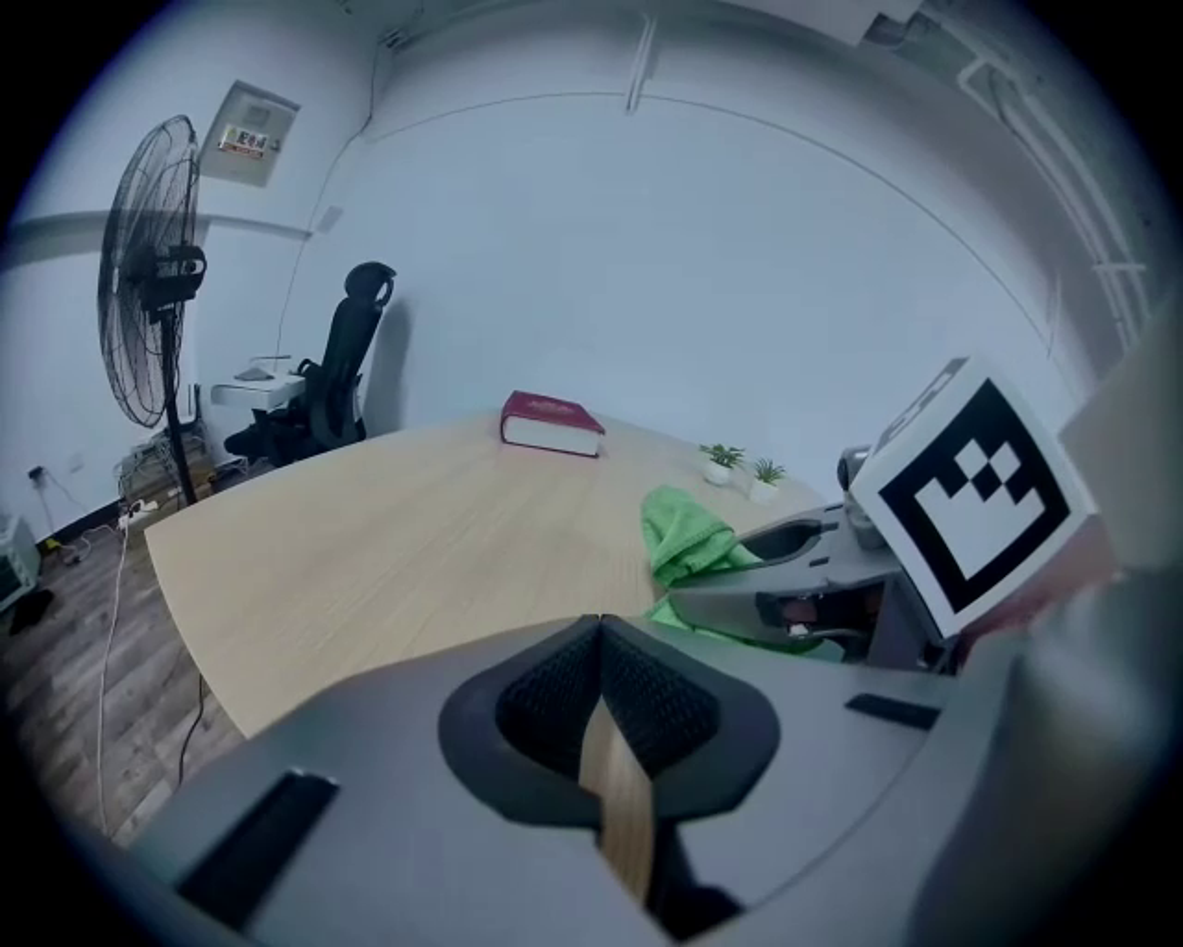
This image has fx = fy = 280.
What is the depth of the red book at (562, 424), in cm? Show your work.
Actual size: about 17.2 cm
Edges: (501, 415), (603, 431)
Size in the image = sqrt((603 - 501)^2 + (431 - 415)^2) = 103 px
Distance from the camera = focal length * actual size / size in the image = 280 * 17.2 / 103 = 46.8 cm
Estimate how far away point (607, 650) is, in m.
0.096
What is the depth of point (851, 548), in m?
0.092
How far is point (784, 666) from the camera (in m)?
0.063
